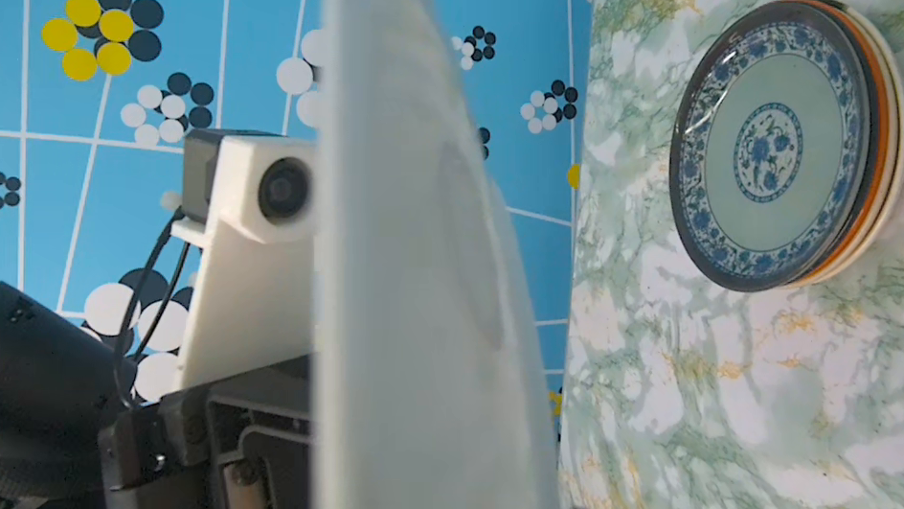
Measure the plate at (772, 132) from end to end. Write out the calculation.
Physical size ≈ 14.4 cm
Edge pixels: (757, 289), (783, 1)
Size in the image = √((783 − 757)² + (289 − 1)²) = 289 px
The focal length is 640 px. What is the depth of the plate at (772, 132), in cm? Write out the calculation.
Distance from the camera = focal length × physical size / size in the image = 640 × 14.4 / 289 = 31.9 cm
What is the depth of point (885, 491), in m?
0.30
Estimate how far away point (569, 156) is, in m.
0.73
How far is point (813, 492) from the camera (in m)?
0.34
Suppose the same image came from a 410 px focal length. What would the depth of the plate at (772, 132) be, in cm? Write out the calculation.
Distance from the camera = focal length × physical size / size in the image = 410 × 14.4 / 289 = 20.4 cm
